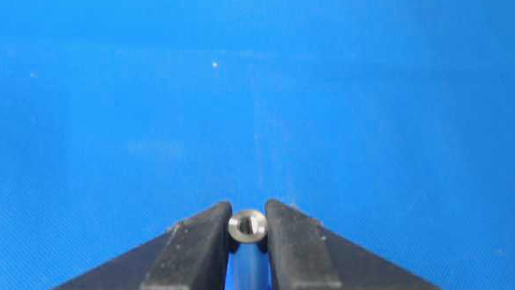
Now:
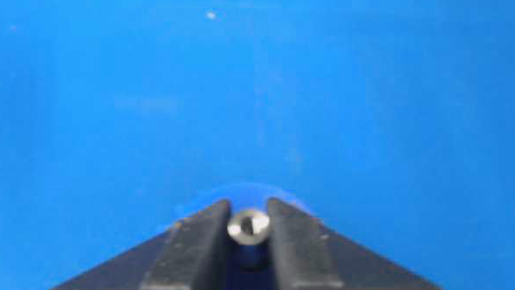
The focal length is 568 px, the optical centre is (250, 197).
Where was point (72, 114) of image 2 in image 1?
[85, 170]
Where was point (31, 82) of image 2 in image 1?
[49, 140]
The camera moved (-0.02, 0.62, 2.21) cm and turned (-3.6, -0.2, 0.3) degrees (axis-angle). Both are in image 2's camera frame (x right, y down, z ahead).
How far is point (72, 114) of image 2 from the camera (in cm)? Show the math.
In image 1: (85, 170)
Lens distortion: small
Corrected for the turn = (85, 170) rotated by (3.6, 0.2, -0.3) degrees = (86, 135)
Disparity in y = 135 − 114 = 21 px
Pixels from centre = 135 − 197 = -62 px
Depth = (focal length × move down − pixels from centre × move ahead) / disparity = (568 × 0.62 − (-62) × 2.21) / 21 = (352.16 − (-137.02)) / 21 = 489.18 / 21 = 23.3 cm
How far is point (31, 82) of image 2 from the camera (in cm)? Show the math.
In image 1: (49, 140)
Lens distortion: small
Corrected for the turn = (49, 140) rotated by (3.6, 0.2, -0.3) degrees = (49, 105)
Disparity in y = 105 − 82 = 23 px
Pixels from centre = 105 − 197 = -92 px
Depth = (focal length × move down − pixels from centre × move ahead) / disparity = (568 × 0.62 − (-92) × 2.21) / 23 = (352.16 − (-203.32)) / 23 = 555.48 / 23 = 24.2 cm
